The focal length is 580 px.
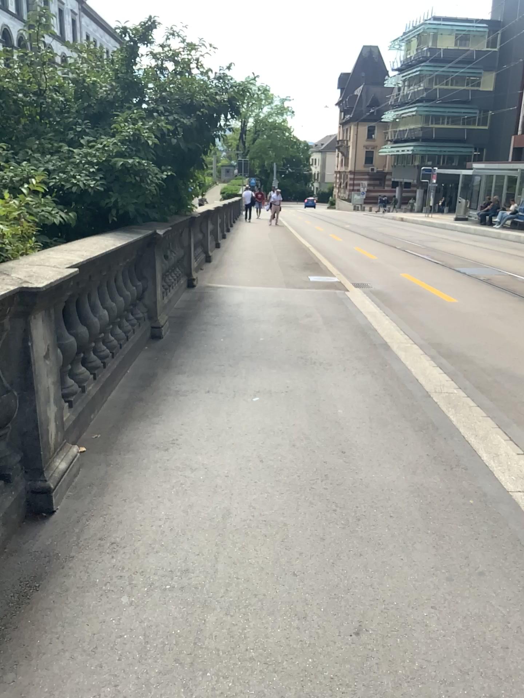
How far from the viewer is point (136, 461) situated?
3166 mm

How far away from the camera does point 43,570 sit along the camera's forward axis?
7.39 feet

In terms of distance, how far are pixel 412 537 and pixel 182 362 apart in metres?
2.76

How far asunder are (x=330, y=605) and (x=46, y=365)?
1.56m

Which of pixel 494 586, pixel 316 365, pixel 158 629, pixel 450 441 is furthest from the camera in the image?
pixel 316 365

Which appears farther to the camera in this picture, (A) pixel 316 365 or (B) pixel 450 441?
(A) pixel 316 365

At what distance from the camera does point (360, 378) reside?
458 cm

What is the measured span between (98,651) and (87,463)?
1.31 m

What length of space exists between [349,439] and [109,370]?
165cm

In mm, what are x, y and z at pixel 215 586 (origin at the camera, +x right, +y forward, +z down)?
(-171, 2195, 927)

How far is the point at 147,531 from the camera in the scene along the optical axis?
8.28 ft

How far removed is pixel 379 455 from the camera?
11.2 ft

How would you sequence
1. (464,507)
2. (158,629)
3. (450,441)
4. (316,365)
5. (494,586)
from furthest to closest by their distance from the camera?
(316,365) > (450,441) > (464,507) > (494,586) > (158,629)

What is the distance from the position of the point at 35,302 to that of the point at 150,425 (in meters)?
1.47

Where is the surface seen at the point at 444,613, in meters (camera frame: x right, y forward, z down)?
(0.67, 2.11, 0.99)

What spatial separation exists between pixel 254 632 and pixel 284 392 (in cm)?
240

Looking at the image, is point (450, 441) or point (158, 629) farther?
point (450, 441)

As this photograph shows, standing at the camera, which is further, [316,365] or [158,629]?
[316,365]

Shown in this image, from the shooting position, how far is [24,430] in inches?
96.2

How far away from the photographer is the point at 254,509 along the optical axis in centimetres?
275

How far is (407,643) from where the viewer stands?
1962mm

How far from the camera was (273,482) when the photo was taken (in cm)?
302

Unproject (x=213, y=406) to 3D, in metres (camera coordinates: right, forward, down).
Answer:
(-0.33, 4.01, 0.45)
